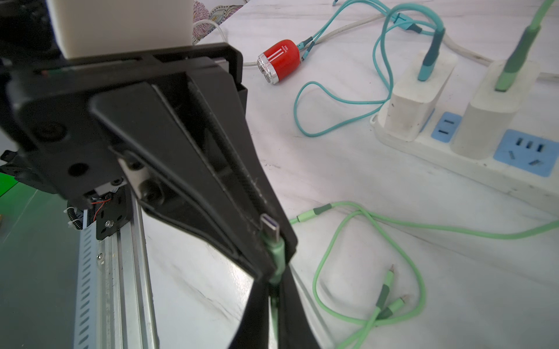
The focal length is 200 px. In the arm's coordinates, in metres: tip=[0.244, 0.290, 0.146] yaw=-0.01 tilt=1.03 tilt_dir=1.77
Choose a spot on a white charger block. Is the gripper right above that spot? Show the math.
White charger block: pixel (490, 111)
Going straight down, the gripper lands at: (274, 278)
Error right in the image ≈ 0.147 m
Error up in the image ≈ 0.099 m
Image right, in the arm's axes = (cos(yaw), sin(yaw)) = (cos(-0.01), sin(-0.01)) = (1.000, -0.010)
Image up, in the arm's axes = (-sin(yaw), cos(yaw)) = (0.010, 1.000)
Move = error right · image right + error up · image up = 0.147 · (1.000, -0.010) + 0.099 · (0.010, 1.000) = (0.148, 0.098) m
Goal = tip + move = (0.244, 0.290) + (0.148, 0.098) = (0.392, 0.388) m
Length of the move = √(0.148² + 0.098²) = 0.178 m
Lined up (within 0.02 m)? 0.178 ≥ 0.02, so no
